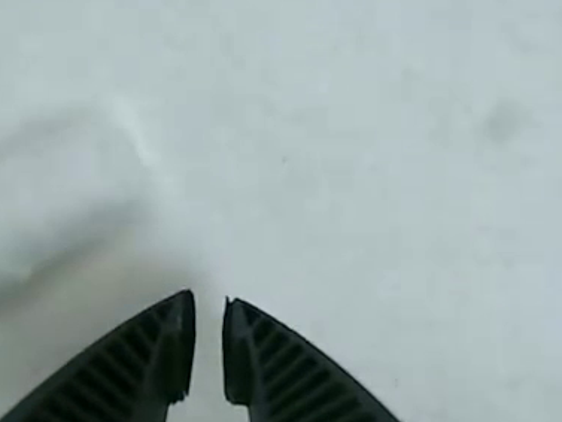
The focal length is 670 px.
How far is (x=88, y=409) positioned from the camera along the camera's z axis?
0.326 feet

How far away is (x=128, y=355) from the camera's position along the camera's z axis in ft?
0.37

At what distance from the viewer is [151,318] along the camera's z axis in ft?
0.40

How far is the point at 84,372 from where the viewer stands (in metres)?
0.10
